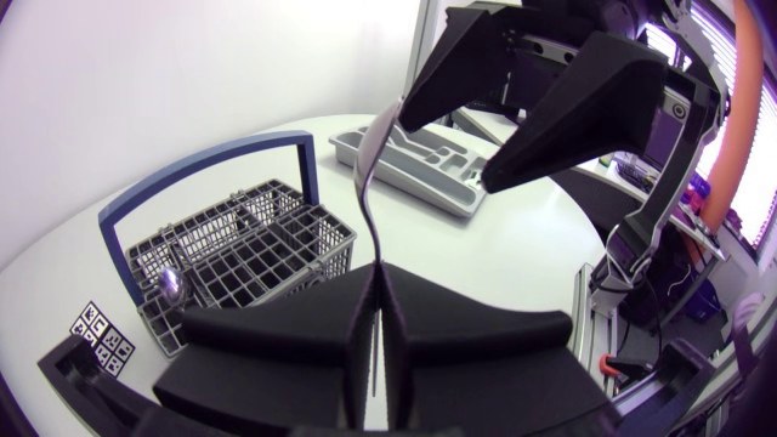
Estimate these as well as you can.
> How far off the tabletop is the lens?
about 0.308 m
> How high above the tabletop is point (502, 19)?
about 0.330 m
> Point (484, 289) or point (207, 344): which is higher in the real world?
point (207, 344)
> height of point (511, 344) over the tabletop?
about 0.271 m
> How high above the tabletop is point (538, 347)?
about 0.270 m
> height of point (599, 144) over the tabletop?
about 0.292 m
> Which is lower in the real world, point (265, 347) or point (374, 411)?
point (374, 411)
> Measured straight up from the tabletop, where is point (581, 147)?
about 0.289 m
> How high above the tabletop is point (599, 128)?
about 0.298 m
